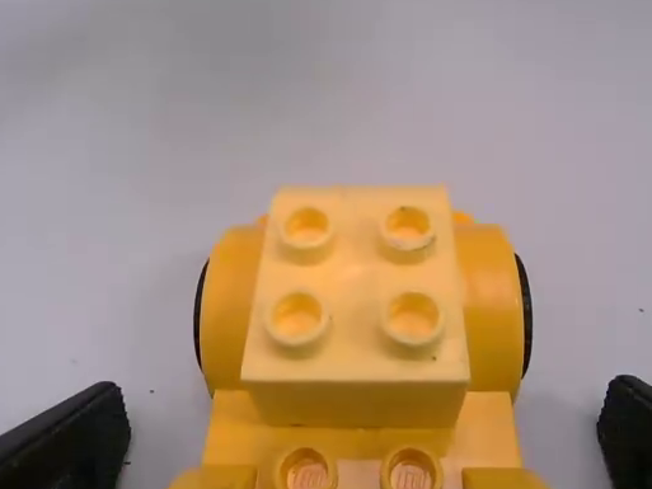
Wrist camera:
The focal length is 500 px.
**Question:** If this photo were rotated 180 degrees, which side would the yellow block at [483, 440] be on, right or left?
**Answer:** left

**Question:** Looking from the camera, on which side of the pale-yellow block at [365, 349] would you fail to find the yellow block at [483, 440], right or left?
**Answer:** left

